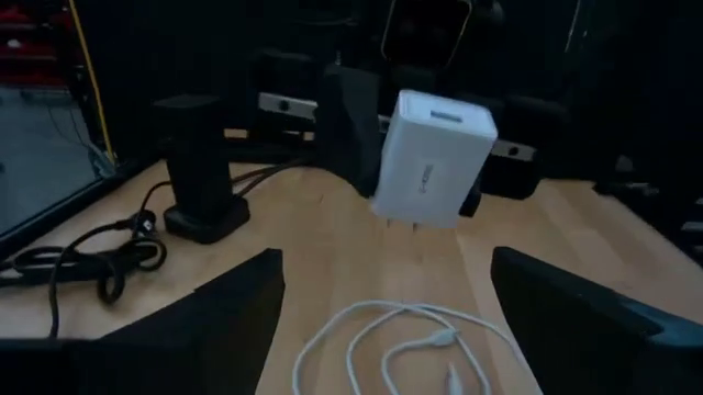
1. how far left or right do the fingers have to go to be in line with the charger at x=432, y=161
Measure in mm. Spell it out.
Nineteen millimetres right
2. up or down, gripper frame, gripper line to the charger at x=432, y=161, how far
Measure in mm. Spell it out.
Twenty-three millimetres up
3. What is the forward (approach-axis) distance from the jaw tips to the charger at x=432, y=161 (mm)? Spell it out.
Thirty-six millimetres
